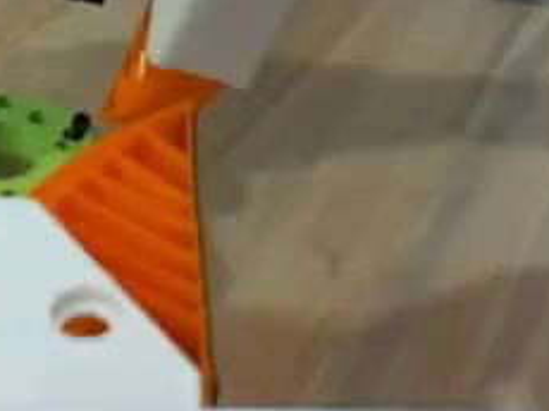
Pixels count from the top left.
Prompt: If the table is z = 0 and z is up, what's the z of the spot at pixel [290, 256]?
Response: 0.0 centimeters.

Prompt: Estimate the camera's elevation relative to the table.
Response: 27.9 centimeters.

